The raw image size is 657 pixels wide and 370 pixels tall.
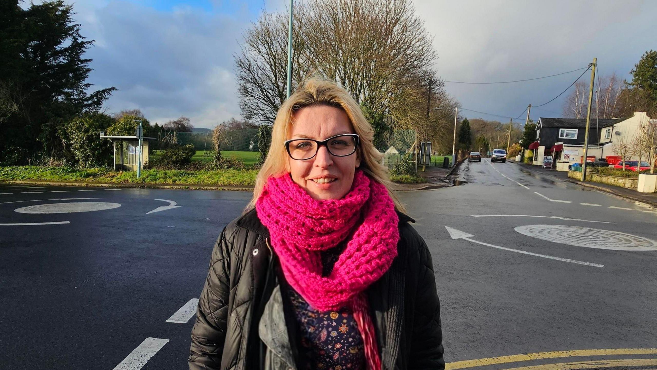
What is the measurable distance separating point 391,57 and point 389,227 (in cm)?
2277

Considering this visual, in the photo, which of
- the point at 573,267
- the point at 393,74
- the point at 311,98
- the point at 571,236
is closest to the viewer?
the point at 311,98

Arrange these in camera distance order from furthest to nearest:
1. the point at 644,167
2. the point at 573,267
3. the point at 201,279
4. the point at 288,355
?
the point at 644,167 > the point at 573,267 > the point at 201,279 > the point at 288,355

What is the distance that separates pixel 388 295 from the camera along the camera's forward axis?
4.99 feet

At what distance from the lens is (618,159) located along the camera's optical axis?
122 ft

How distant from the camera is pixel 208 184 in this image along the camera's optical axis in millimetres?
16984

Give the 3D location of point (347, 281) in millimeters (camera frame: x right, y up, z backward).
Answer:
(75, -389, -1473)

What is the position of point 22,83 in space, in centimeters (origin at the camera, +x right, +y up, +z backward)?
(-2061, 685, -2462)

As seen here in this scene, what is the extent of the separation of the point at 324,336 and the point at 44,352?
308 cm

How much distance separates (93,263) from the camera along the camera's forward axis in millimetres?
5586

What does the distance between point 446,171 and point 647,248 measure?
972 inches

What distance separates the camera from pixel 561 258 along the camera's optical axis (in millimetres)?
6316

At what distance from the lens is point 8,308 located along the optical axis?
402 cm

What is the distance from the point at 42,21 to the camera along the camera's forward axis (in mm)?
28484

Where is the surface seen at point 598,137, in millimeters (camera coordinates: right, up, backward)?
(34618, 6047, -47000)

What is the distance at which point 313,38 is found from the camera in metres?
24.2

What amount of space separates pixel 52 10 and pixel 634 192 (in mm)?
41879

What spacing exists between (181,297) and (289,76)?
1311cm

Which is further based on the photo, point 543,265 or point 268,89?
point 268,89

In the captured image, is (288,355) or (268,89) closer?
(288,355)

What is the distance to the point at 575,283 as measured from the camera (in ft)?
16.8

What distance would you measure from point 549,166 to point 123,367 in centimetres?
4947

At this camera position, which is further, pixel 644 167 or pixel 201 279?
pixel 644 167
